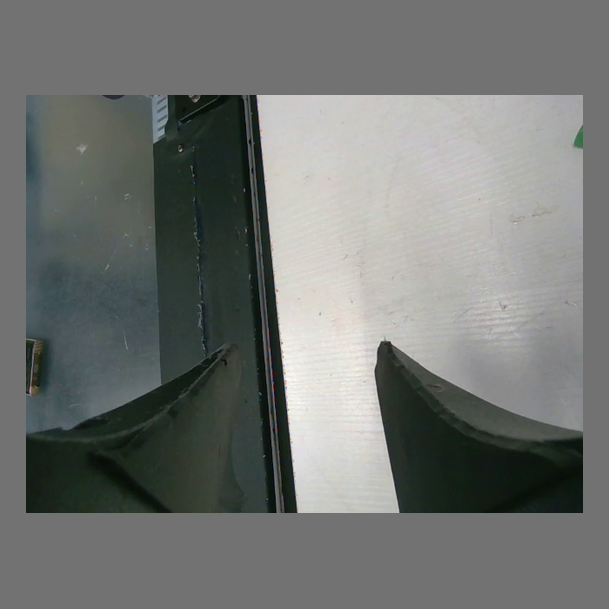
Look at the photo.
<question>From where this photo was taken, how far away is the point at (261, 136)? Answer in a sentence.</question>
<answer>The distance between the lens and the point at (261, 136) is 0.35 m.</answer>
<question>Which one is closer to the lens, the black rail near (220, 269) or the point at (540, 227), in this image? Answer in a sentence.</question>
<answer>Looking at the black rail near (220, 269) and the point at (540, 227), the camera sits closer to the point at (540, 227).</answer>
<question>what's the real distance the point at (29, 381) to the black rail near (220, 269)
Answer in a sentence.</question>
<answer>The estimated distance from the black rail near (220, 269) to the point at (29, 381) is 0.38 m.</answer>
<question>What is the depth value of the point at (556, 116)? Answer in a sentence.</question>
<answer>The distance between the lens and the point at (556, 116) is 0.23 m.</answer>
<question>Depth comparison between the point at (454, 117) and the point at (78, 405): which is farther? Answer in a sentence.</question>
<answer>Between the point at (78, 405) and the point at (454, 117), the one that lies farther from the camera is the point at (78, 405).</answer>
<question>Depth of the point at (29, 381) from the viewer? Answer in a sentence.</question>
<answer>The camera is separated from the point at (29, 381) by 0.53 m.</answer>
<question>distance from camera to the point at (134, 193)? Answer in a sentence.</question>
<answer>The z-distance from the camera to the point at (134, 193) is 0.45 m.</answer>
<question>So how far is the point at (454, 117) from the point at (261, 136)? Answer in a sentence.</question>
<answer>The 3D distance between the point at (454, 117) and the point at (261, 136) comes to 0.17 m.</answer>
